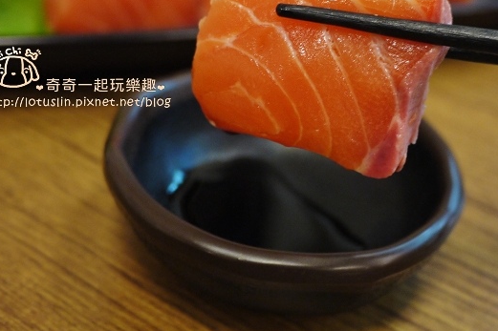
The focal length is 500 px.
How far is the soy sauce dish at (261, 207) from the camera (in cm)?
15.0
